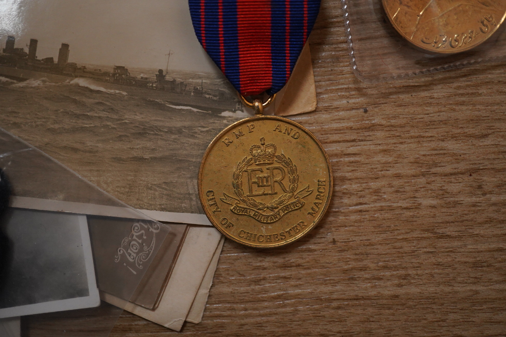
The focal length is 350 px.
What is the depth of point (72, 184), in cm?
9.3
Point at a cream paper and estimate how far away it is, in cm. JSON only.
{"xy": [204, 288], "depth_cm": 9.5}
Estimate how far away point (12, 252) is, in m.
0.09
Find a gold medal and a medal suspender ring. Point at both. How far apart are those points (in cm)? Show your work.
Gold medal: pixel (265, 180), depth ≈ 9.3 cm
Medal suspender ring: pixel (257, 103), depth ≈ 9.5 cm
Difference across the image ≈ 2.1 cm
Depth difference = 9.5 - 9.3 = 0.2 cm
Distance = √(difference across the image² + depth difference²) = √(2.1² + 0.2²) = 2.1 cm
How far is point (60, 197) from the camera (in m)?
0.09
